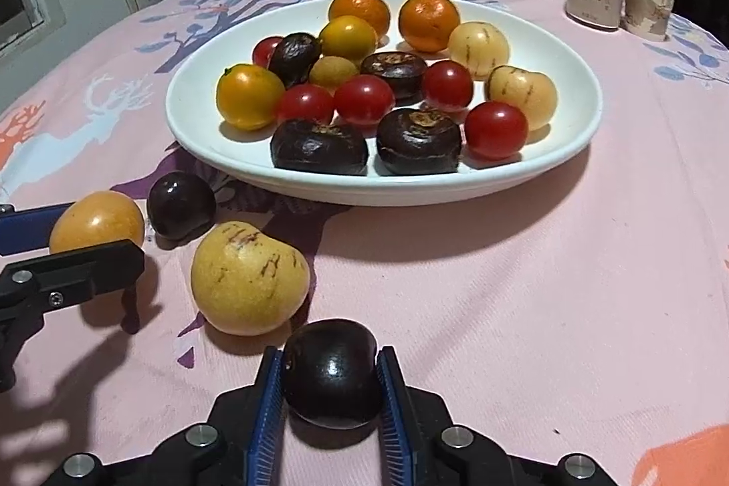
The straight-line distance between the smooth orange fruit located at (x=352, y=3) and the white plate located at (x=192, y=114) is 14.7 cm.
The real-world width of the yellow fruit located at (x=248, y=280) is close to 4.0 cm.
